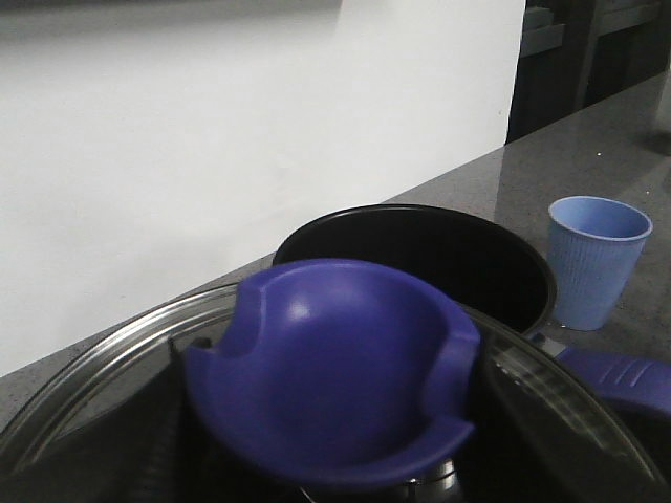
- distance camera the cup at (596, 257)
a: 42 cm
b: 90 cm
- a
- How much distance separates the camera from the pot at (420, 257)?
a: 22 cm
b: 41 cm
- b
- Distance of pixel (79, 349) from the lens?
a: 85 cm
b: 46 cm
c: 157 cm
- b
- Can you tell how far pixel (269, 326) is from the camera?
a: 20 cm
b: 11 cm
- b
